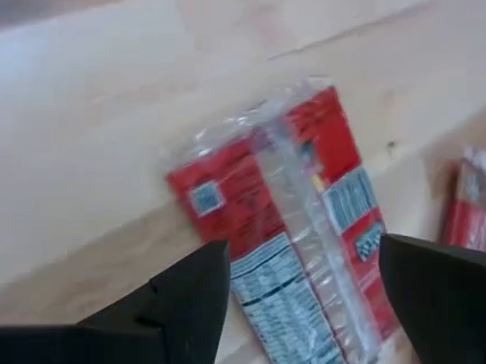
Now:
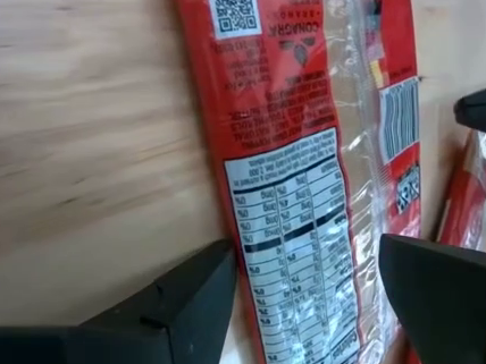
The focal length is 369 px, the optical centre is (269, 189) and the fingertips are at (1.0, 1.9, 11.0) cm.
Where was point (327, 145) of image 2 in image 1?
[281, 242]
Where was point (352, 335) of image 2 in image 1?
[331, 344]
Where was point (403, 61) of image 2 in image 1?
[345, 161]
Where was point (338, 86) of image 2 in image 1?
[284, 206]
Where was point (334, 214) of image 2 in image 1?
[294, 278]
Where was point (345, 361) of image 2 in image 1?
[332, 359]
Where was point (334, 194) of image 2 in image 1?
[292, 268]
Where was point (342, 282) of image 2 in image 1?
[311, 315]
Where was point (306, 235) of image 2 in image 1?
[276, 293]
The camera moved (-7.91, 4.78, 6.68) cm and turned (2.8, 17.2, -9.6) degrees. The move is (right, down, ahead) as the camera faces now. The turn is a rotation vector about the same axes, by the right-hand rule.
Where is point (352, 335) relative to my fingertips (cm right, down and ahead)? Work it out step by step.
In image 1: (331, 344)
Lens distortion: small
Without the rotation = (331, 344) rotated by (-2.8, -17.2, 9.6) degrees = (191, 366)
Parallax in x = 191 - 352 = -161 px
Pixels from centre = 191 - 269 = -78 px
Depth = (focal length * move right - pixels from centre * move ahead) / parallax = (369 * (-7.91) - (-78) * 6.68) / (-161) = (-2918.79 - (-521.04)) / (-161) = -2397.75 / (-161) = 14.9 cm
Right of the camera = (x - centre x) * depth / focal length = (352 - 269) * 14.9 / 369 = 3.4 cm
Down from the camera = (y - centre y) * depth / focal length = (335 - 189) * 14.9 / 369 = 5.9 cm
Offset = (right, down, depth) - fingertips = (3.4, 5.9, 14.9) - (1.0, 1.9, 11.0) = (2.4, 4.0, 3.9) cm
Would closing now pinch that exact spot? no
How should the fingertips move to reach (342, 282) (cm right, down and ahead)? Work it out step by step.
In image 1: (311, 315)
Lens distortion: small
Without the rotation = (311, 315) rotated by (-2.8, -17.2, 9.6) degrees = (175, 334)
Parallax in x = 175 - 342 = -167 px
Pixels from centre = 175 - 269 = -94 px
Depth = (focal length * move right - pixels from centre * move ahead) / parallax = (369 * (-7.91) - (-94) * 6.68) / (-167) = (-2918.79 - (-627.92)) / (-167) = -2290.87 / (-167) = 13.7 cm
Right of the camera = (x - centre x) * depth / focal length = (342 - 269) * 13.7 / 369 = 2.7 cm
Down from the camera = (y - centre y) * depth / focal length = (282 - 189) * 13.7 / 369 = 3.5 cm
Offset = (right, down, depth) - fingertips = (2.7, 3.5, 13.7) - (1.0, 1.9, 11.0) = (1.7, 1.6, 2.7) cm
Would closing now pinch that exact spot? no
